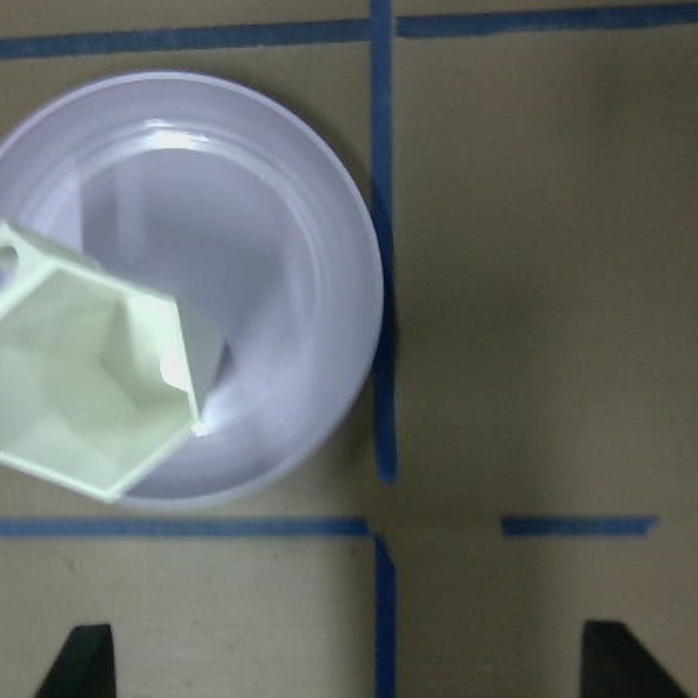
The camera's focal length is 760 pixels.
**Question:** Along the approach axis, how far is the whole plate seen at (180,178) ahead of the jaws (millimetres)? Tell me briefly.
**Answer:** About 211 mm along the axis.

**Question:** Before approaching the whole plate seen at (180,178), how far must I move horizontally and vertically to be lined up (millimetres)? Reply in plain English.
**Answer:** Needs 65 mm left and 121 mm up to point at the whole plate seen at (180,178).

